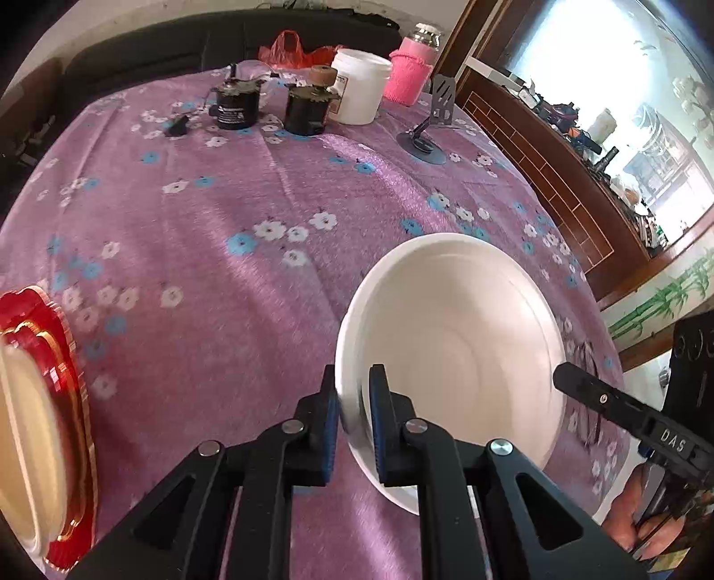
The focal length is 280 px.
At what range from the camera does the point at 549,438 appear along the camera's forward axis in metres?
0.119

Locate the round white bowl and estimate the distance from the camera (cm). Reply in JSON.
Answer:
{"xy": [451, 352], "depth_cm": 16.3}

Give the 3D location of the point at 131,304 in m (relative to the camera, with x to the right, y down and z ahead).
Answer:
(-0.170, 0.003, 0.156)

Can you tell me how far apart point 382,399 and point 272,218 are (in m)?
0.189

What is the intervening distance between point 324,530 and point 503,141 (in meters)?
1.309

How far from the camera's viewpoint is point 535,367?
0.151 m

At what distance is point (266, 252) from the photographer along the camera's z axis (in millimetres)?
208

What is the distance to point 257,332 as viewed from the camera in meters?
0.180

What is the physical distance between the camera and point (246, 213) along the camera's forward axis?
8.68 inches

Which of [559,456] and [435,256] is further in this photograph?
[559,456]

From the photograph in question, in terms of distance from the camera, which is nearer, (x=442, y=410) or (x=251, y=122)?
(x=442, y=410)

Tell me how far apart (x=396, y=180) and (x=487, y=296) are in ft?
0.597

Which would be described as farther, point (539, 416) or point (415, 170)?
point (415, 170)

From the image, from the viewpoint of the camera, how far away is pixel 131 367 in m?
0.138

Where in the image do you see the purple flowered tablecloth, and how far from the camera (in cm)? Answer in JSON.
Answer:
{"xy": [222, 200], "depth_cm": 21.9}

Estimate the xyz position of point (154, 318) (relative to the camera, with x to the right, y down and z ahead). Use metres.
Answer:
(-0.146, 0.013, 0.159)

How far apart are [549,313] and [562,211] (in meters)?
0.953

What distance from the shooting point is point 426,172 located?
32.9cm

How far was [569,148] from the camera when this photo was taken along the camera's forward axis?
65.4 centimetres
